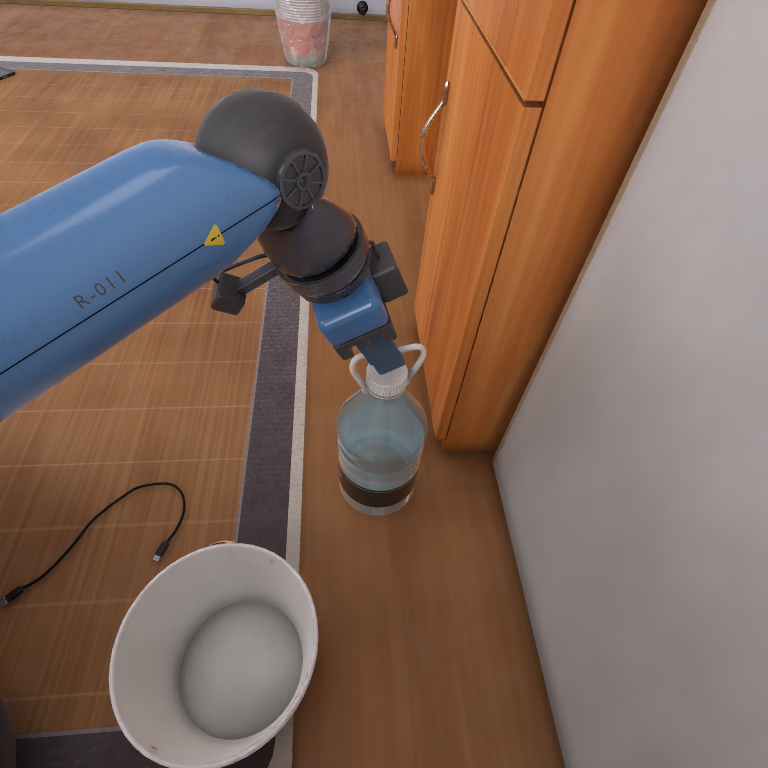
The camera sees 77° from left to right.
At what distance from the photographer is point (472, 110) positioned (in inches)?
18.83

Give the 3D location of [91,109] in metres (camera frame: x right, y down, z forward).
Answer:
(-0.841, -0.790, 1.374)

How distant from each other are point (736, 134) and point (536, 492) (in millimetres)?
398

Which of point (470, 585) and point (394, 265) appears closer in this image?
point (394, 265)

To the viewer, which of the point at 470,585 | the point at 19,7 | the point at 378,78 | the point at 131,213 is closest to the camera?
the point at 131,213

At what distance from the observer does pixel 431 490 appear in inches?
27.31

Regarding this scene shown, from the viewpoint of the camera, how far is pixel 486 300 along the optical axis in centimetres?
49.8

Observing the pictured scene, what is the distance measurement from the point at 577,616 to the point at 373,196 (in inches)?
39.85

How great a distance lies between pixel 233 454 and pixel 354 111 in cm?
122.3

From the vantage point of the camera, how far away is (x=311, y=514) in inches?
26.02

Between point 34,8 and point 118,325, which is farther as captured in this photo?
point 34,8

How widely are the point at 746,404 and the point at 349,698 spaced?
492mm

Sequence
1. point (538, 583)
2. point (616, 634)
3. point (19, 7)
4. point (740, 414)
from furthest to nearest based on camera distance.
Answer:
point (19, 7)
point (538, 583)
point (616, 634)
point (740, 414)

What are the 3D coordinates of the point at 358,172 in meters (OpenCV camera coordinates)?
(-0.066, -0.551, 1.245)

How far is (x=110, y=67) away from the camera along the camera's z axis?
1.569 metres

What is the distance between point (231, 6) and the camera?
197.8 cm

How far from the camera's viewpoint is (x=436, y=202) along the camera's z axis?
66.3cm

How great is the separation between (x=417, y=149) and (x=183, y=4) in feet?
5.019

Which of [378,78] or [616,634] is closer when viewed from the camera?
[616,634]

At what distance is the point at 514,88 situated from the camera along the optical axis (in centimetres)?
37.0

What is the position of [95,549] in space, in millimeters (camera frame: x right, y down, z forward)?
(-369, 212, 612)

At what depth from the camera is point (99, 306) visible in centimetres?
21.8

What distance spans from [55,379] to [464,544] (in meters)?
0.543
